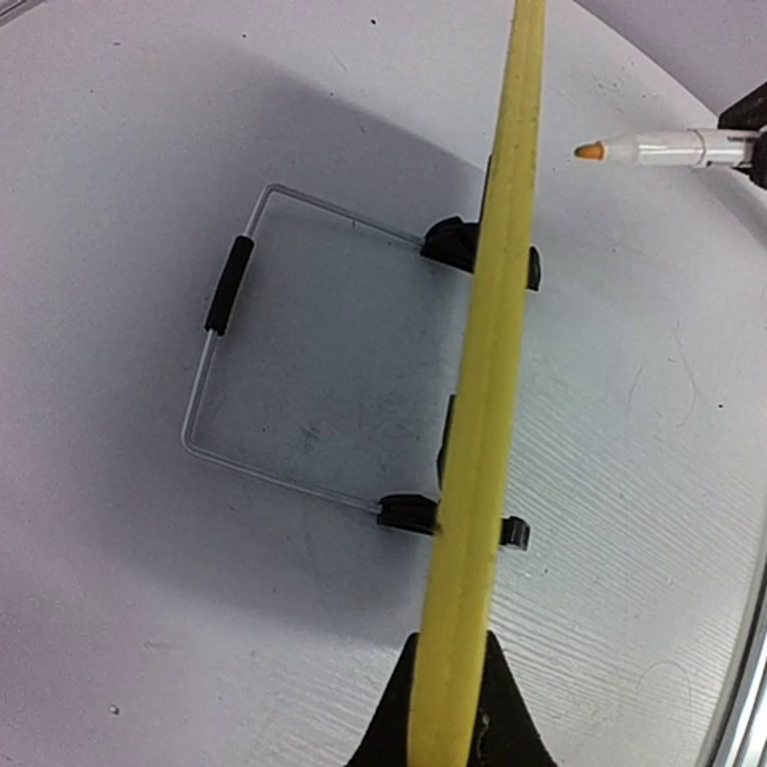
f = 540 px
**According to the camera on the gripper, do we move up or down to point at the marker at x=702, y=147?**
up

**How far does the arm still need to advance before the fingertips are even with the marker at x=702, y=147?**
70 mm

**L/R offset to the marker at x=702, y=147 from the tips?**
61 mm to the right

